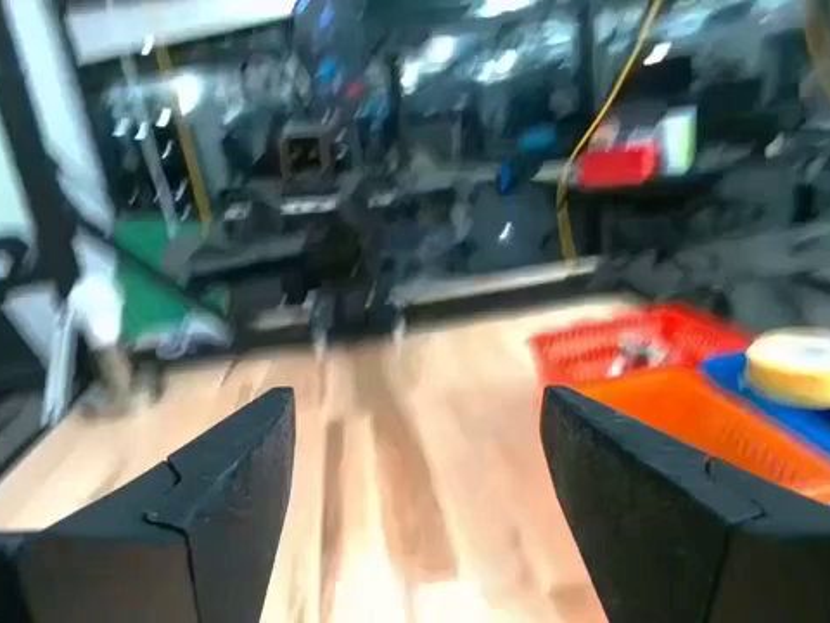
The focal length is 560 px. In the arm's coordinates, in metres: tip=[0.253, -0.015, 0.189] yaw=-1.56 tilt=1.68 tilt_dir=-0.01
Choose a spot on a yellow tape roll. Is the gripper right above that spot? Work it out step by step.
Yellow tape roll: pixel (806, 362)
Going straight down, the gripper lands: below the image
Error right in the image ≈ 0.260 m
Error up in the image ≈ 0.247 m
Image right, in the arm's axes = (cos(yaw), sin(yaw)) = (cos(-1.56), sin(-1.56)) = (0.011, -1.000)
Image up, in the arm's axes = (-sin(yaw), cos(yaw)) = (1.000, 0.011)
Move = error right × image right + error up × image up = 0.260 × (0.011, -1.000) + 0.247 × (1.000, 0.011) = (0.250, -0.257) m
Target = tip + move = (0.253, -0.015) + (0.250, -0.257) = (0.503, -0.272) m
Distance to move = √(0.250² + (-0.257)²) = 0.359 m
Lined up (within 0.02 m)? 0.359 ≥ 0.02, so no
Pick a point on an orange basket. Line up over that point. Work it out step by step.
Orange basket: pixel (668, 397)
Going straight down, the gripper lands: below the image
Error right in the image ≈ 0.192 m
Error up in the image ≈ 0.297 m
Image right, in the arm's axes = (cos(yaw), sin(yaw)) = (cos(-1.56), sin(-1.56)) = (0.011, -1.000)
Image up, in the arm's axes = (-sin(yaw), cos(yaw)) = (1.000, 0.011)
Move = error right × image right + error up × image up = 0.192 × (0.011, -1.000) + 0.297 × (1.000, 0.011) = (0.299, -0.189) m
Target = tip + move = (0.253, -0.015) + (0.299, -0.189) = (0.552, -0.204) m
Distance to move = √(0.299² + (-0.189)²) = 0.354 m
Lined up to begin with (within 0.02 m)? 0.354 ≥ 0.02, so no
